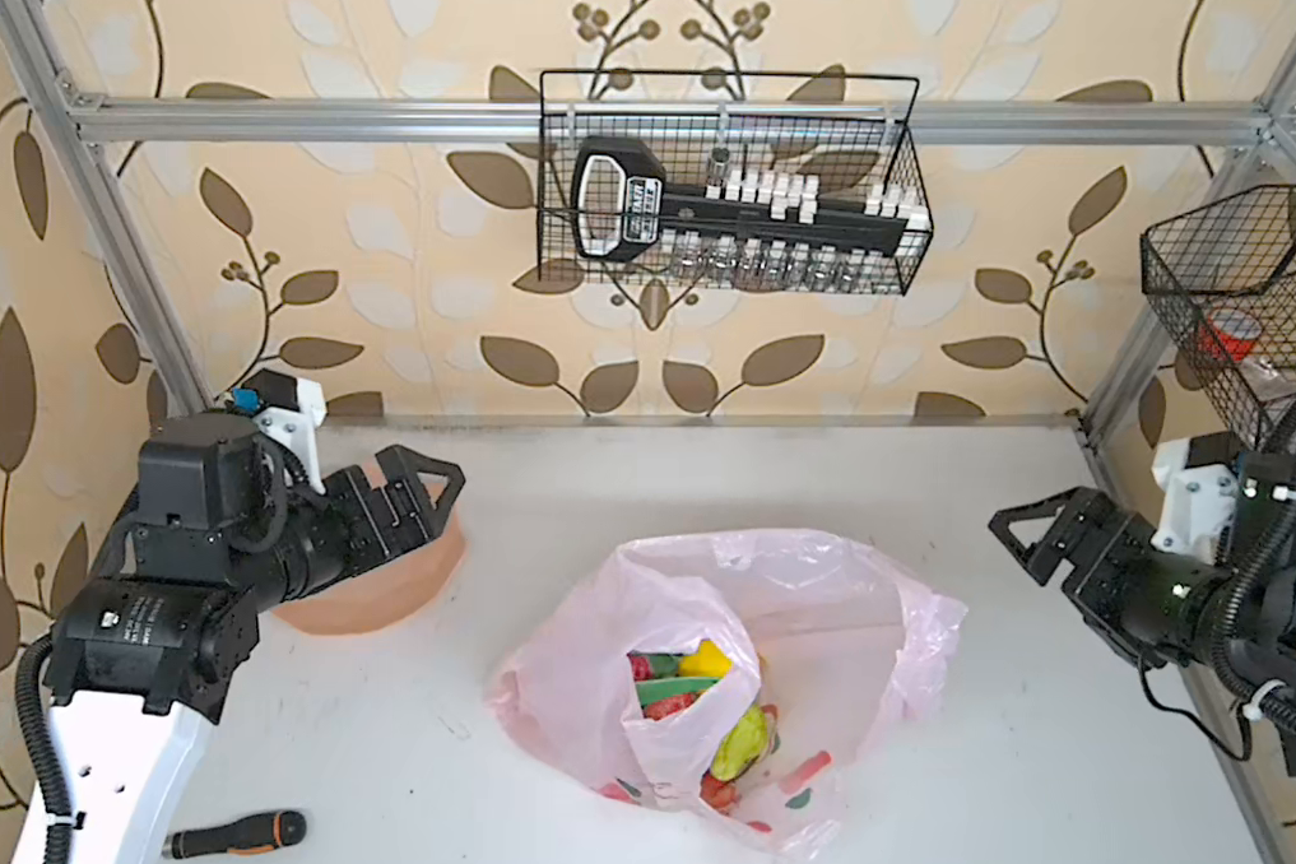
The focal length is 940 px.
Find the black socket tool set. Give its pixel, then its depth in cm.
(839, 241), 86.6 cm
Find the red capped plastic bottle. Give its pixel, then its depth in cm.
(1236, 329), 89.3 cm
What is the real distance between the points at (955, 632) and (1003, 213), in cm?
57.6
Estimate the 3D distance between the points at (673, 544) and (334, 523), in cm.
26.0
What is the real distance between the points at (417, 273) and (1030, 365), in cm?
77.0
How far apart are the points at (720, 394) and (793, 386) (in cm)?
9.4
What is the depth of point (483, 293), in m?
1.112
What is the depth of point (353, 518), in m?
0.600
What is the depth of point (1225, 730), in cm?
100.4
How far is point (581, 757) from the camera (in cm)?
77.1
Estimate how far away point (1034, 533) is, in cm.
111.5
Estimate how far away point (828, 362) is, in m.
1.190
